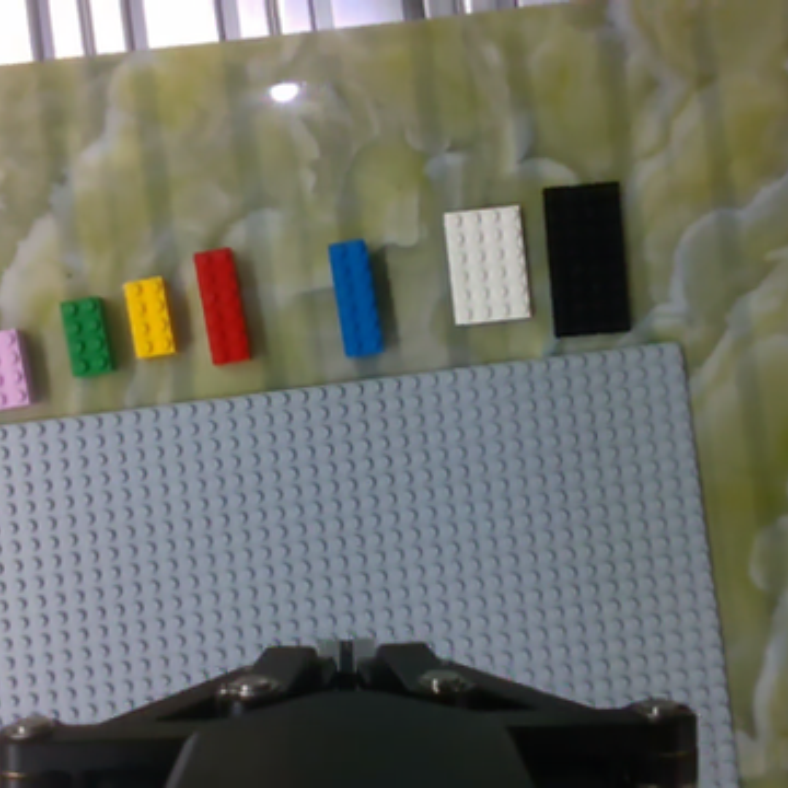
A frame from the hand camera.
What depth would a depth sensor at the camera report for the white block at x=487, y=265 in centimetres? 41.9 cm
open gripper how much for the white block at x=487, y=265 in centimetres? 3.2 cm
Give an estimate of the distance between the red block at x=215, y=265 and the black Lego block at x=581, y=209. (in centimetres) 15.6 cm
